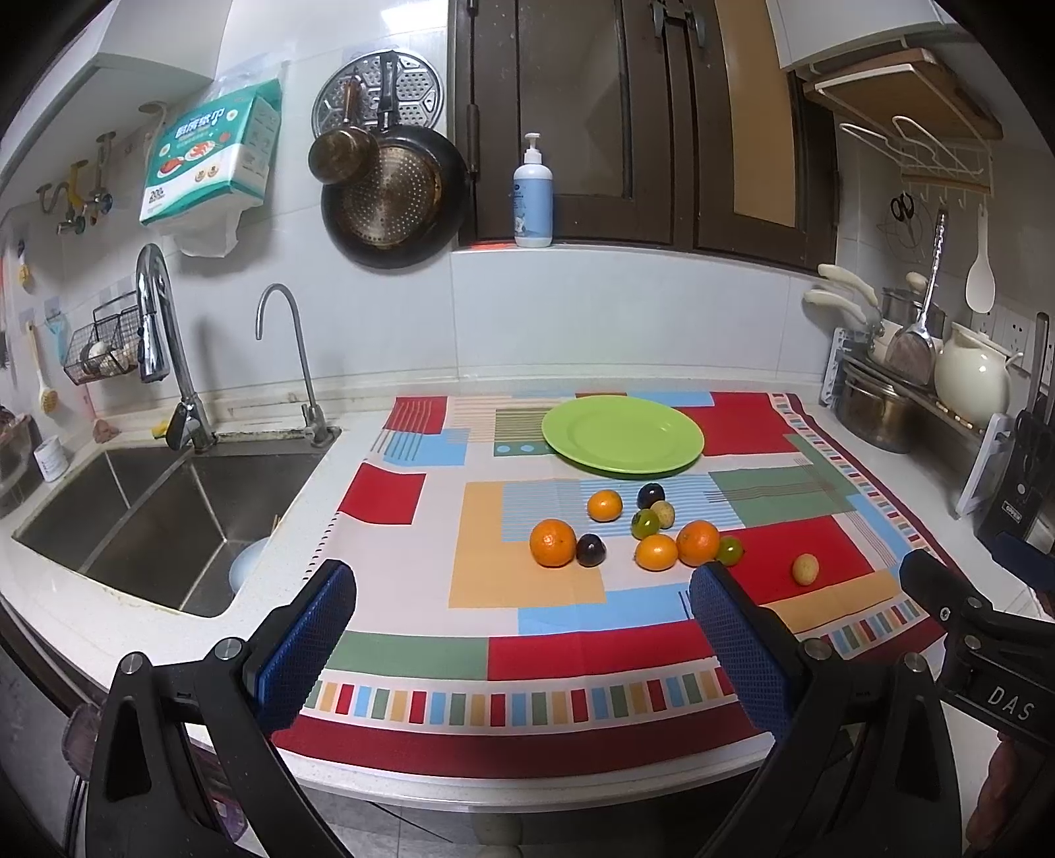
Query: At a 0.07 meters opening, is the orange at 551,540 narrow enough for the gripper fingers?
Result: yes
Query: If the orange at 551,540 is the reference, is the green plate at 606,433 closer to the camera or farther away?
Result: farther
